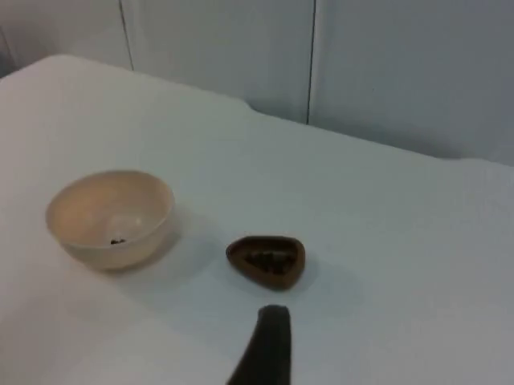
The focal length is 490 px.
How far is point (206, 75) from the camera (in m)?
0.938
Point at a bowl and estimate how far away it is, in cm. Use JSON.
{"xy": [109, 218], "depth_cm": 64.5}
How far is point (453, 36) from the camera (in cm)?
68.3
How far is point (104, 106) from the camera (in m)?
0.913
